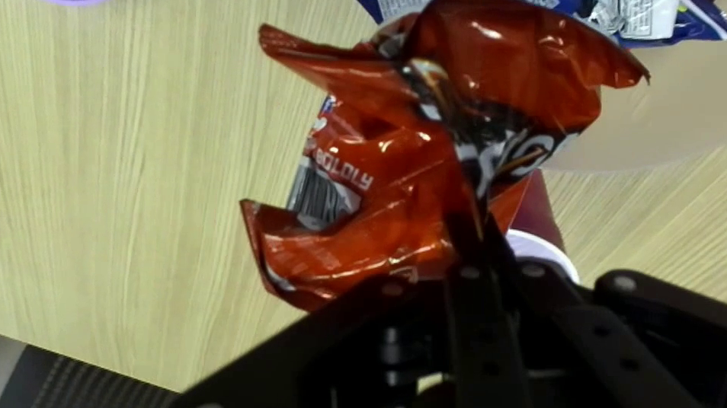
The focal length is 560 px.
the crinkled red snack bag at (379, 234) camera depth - 155 millimeters
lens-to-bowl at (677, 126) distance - 334 millimeters
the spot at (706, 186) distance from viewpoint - 382 millimeters
